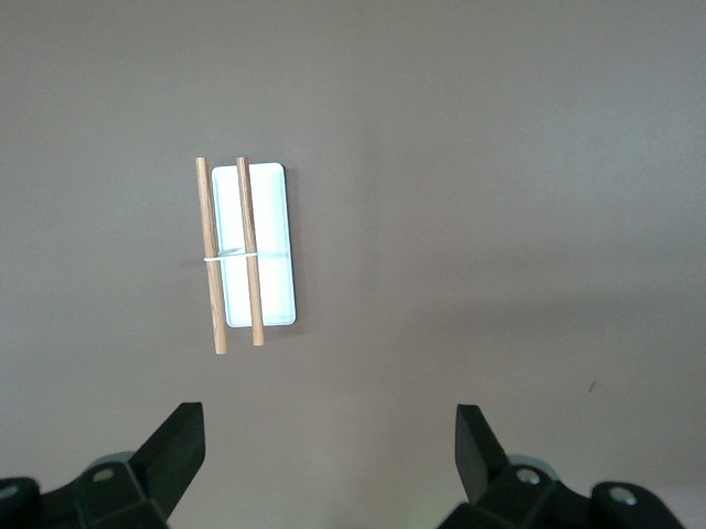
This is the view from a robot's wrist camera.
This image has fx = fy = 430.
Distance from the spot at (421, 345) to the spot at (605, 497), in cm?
Around 56.4 centimetres, point to point.
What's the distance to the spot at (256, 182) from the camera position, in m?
The spot at (256, 182) sits about 0.629 metres away.
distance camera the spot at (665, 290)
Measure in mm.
Estimated at 628 millimetres.
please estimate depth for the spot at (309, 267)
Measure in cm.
Around 64.7 centimetres.
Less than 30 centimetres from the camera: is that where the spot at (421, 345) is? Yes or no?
No.
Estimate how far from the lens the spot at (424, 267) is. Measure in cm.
About 63.9 centimetres.
